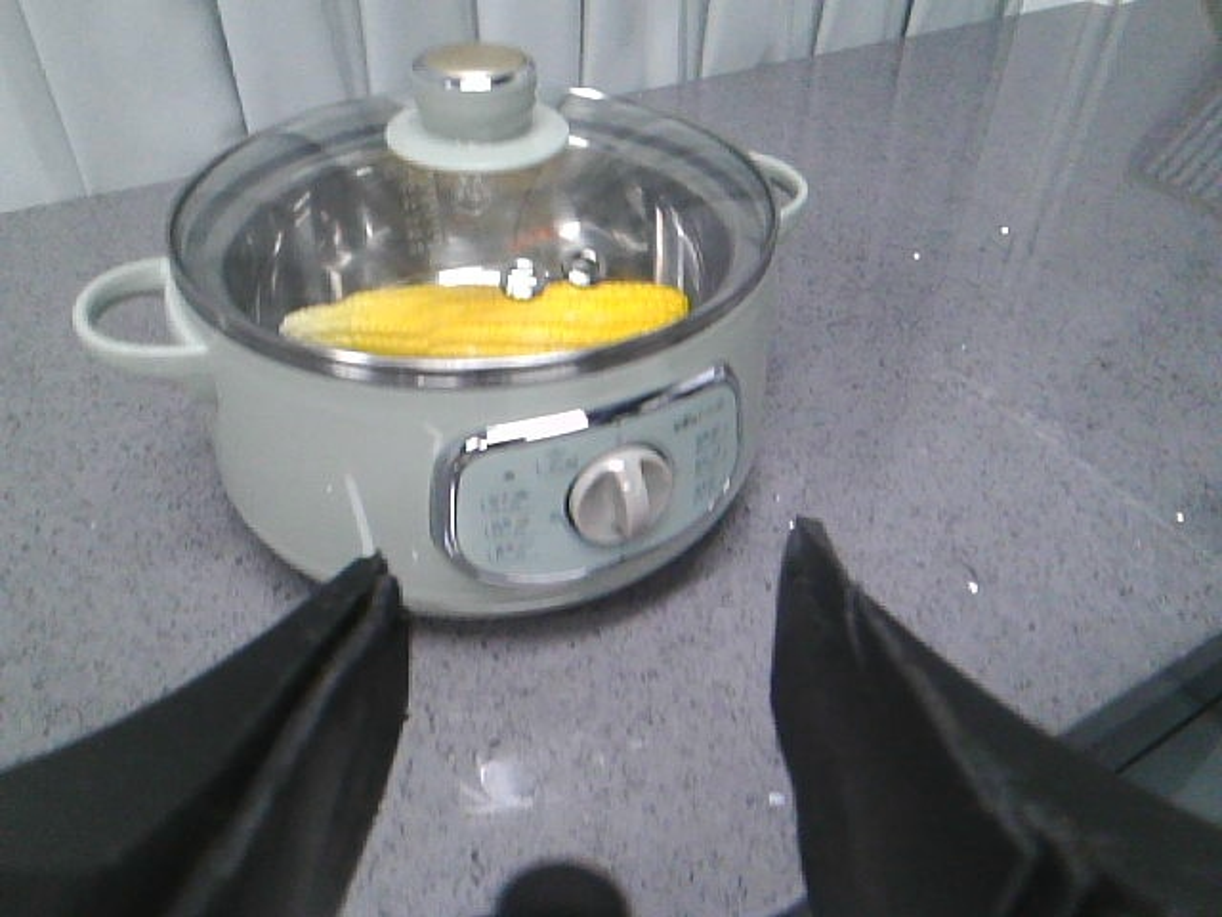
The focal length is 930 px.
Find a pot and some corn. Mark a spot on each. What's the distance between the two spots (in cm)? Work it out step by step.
Pot: at (524, 482), depth: about 30.7 cm
Corn: at (422, 319), depth: about 39.8 cm
Gap in the image plane: about 8.1 cm
Depth gap = 39.8 - 30.7 = 9.1 cm
Distance = sqrt(gap in the image plane^2 + depth gap^2) = sqrt(8.1^2 + 9.1^2) = 12.2 cm
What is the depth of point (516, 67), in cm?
34.0
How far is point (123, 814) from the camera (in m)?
0.06
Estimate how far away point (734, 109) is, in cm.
81.9
